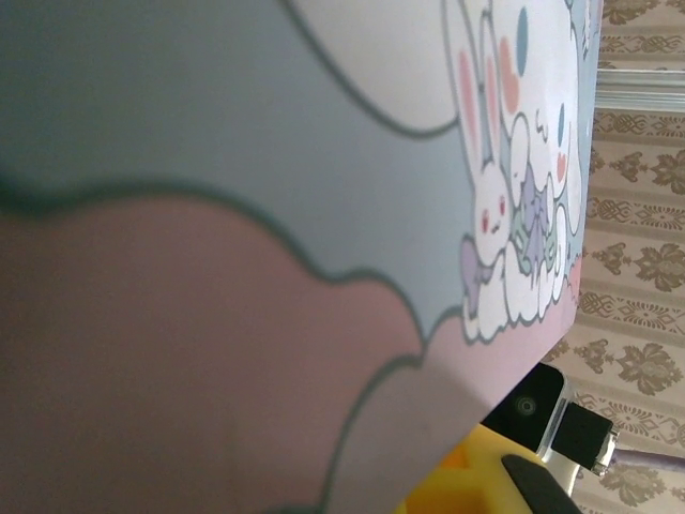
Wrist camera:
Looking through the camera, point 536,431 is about 17.6 centimetres away.
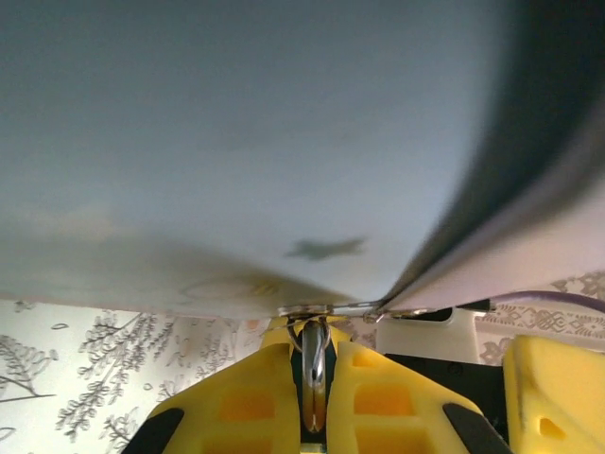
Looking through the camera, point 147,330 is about 14.6 centimetres away.
